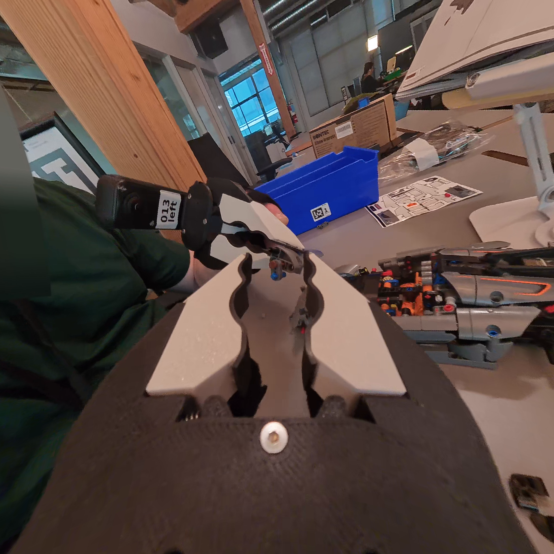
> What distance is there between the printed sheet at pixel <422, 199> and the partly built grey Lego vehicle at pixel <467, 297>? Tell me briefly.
My estimate is 337 millimeters.
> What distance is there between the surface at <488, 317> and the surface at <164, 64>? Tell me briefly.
My estimate is 5072 millimeters.
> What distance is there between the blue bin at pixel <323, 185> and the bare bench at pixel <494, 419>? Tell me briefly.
My estimate is 436 millimeters.
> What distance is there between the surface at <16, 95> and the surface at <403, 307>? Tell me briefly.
My estimate is 4129 millimeters.
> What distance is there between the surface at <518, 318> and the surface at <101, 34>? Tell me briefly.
My estimate is 910 millimeters.
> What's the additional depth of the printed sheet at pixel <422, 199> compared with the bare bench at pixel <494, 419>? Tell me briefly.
Estimated 283 millimeters.
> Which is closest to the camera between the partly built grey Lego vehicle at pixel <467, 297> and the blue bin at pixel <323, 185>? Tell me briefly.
The partly built grey Lego vehicle is closest.
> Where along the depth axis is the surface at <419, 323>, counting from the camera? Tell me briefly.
Roughly 197 millimeters.
